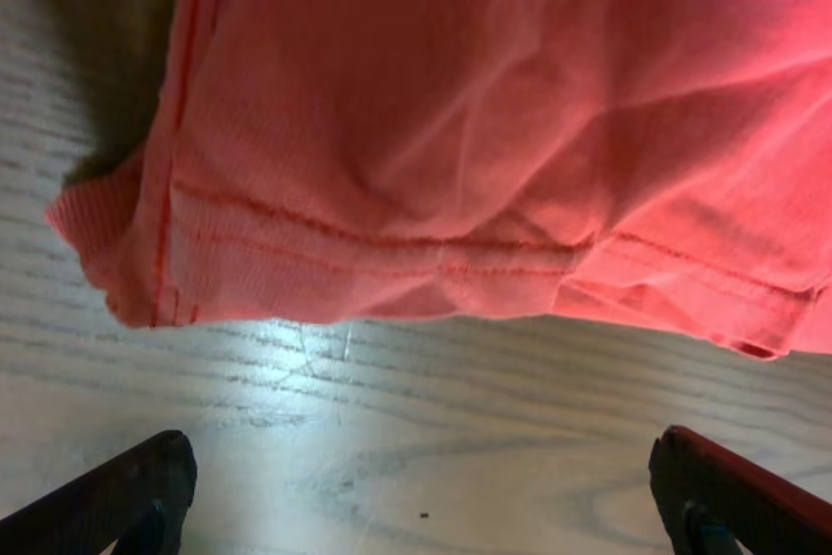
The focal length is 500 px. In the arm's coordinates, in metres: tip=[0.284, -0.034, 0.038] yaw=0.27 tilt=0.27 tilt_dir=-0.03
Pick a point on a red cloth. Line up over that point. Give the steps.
Red cloth: pixel (613, 161)
Spot straight below the gripper: (373, 308)
Gap right in the picture ~ 0.053 m
Gap up in the picture ~ 0.045 m
Picture right, in the arm's axes = (cos(yaw), sin(yaw)) = (cos(0.27), sin(0.27)) = (0.964, 0.267)
Picture up, in the arm's axes = (-sin(yaw), cos(yaw)) = (-0.267, 0.964)
Move = gap right * picture right + gap up * picture up = 0.053 * (0.964, 0.267) + 0.045 * (-0.267, 0.964) = (0.039, 0.058) m
Goal = tip + move = (0.284, -0.034) + (0.039, 0.058) = (0.323, 0.024) m
Distance to move = sqrt(0.039**2 + 0.058**2) = 0.070 m
Lined up to begin with (within 0.02 m)? 0.070 >= 0.02, so no
